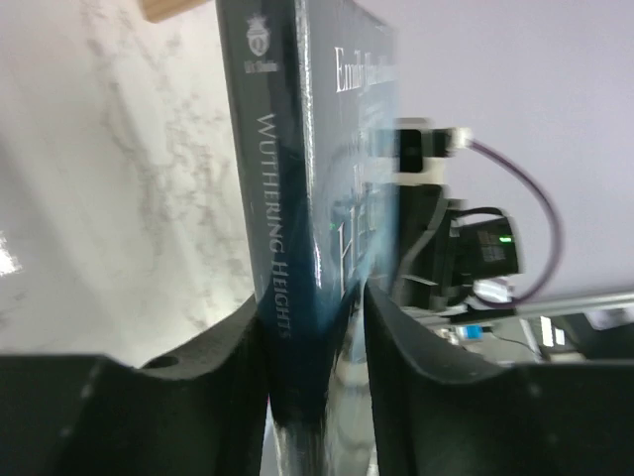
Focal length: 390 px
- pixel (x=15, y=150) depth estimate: 232 millimeters
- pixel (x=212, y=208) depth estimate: 432 millimeters
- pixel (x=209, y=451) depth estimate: 66 millimeters
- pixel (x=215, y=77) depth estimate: 495 millimeters
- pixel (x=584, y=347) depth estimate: 862 millimeters
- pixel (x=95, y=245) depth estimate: 275 millimeters
